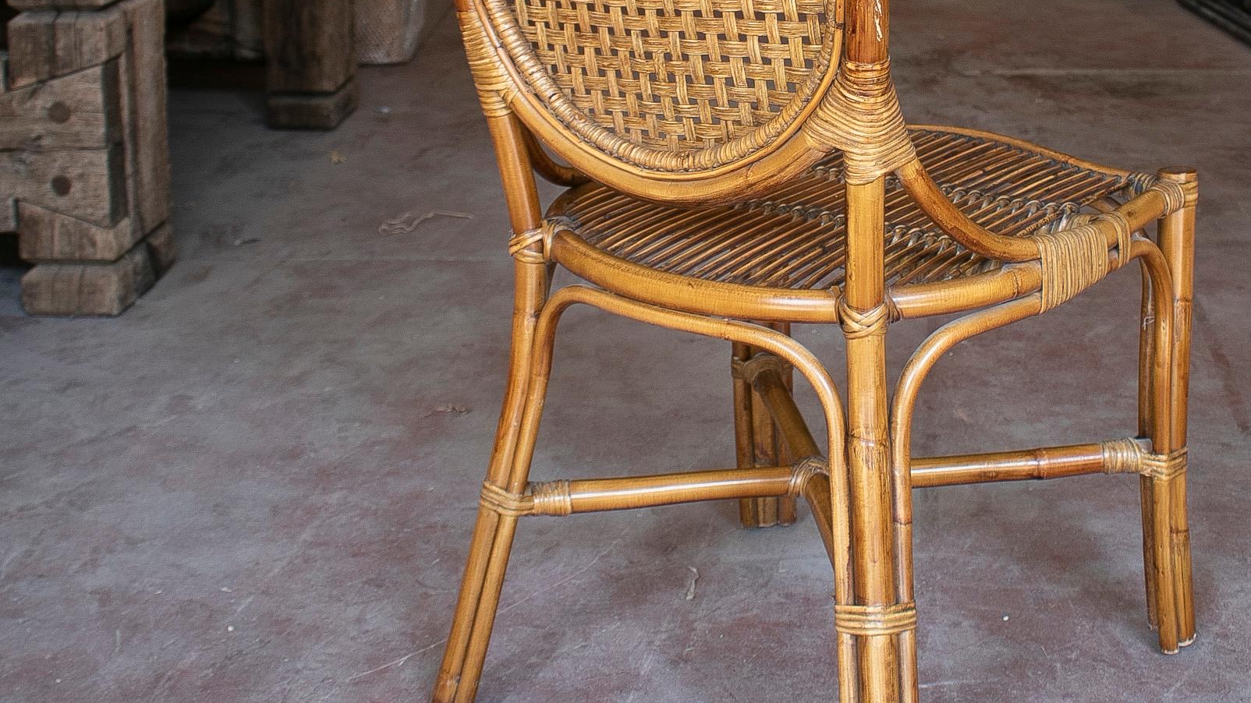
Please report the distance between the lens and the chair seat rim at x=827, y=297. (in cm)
175.2 cm.
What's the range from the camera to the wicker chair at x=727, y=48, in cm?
172.8 cm.
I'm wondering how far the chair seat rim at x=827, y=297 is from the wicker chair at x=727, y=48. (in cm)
18.9 cm.
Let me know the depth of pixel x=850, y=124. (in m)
1.662 m.
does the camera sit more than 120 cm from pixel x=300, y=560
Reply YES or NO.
YES.
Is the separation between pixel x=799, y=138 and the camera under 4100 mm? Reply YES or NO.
YES.
